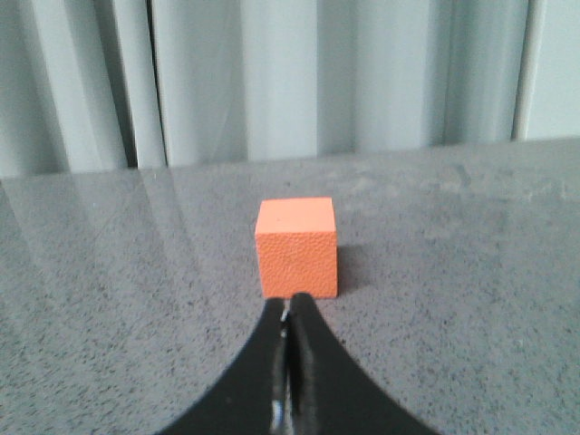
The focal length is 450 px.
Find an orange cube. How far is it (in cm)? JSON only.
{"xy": [294, 227], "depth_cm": 33.0}
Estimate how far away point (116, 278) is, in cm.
39.5
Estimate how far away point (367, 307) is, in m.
0.333
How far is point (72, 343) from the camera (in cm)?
31.9
